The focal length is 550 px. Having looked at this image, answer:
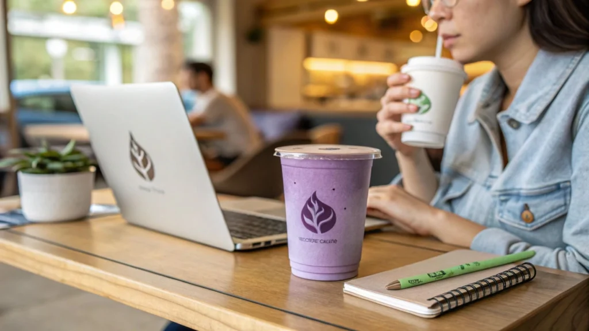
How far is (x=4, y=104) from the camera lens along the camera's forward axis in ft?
14.5

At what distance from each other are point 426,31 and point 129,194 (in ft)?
28.5

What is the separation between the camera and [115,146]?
92 cm

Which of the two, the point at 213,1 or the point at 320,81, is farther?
the point at 320,81

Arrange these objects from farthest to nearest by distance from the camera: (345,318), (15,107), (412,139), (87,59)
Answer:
(87,59) → (15,107) → (412,139) → (345,318)

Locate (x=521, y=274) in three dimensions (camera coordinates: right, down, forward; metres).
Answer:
(0.27, 0.13, 0.65)

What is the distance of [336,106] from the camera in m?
8.82

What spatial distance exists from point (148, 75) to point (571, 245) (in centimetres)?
541

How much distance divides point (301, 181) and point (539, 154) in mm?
543

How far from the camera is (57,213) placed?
101cm

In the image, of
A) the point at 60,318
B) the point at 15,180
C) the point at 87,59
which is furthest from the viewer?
the point at 87,59

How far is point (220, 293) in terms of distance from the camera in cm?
60

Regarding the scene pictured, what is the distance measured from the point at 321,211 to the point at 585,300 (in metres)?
0.36

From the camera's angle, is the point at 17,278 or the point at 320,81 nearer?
the point at 17,278

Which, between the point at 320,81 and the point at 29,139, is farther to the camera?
the point at 320,81

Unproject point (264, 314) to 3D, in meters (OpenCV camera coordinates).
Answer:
(-0.03, 0.14, 0.53)

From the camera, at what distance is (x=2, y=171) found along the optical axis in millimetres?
3811

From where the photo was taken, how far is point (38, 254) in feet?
2.62

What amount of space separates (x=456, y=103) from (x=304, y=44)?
7.56 metres

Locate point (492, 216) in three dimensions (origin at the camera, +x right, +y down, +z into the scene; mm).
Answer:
(381, 98, 1057)

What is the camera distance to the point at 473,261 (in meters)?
0.71

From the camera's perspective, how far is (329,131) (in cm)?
432

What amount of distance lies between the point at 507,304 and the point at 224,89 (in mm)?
7233
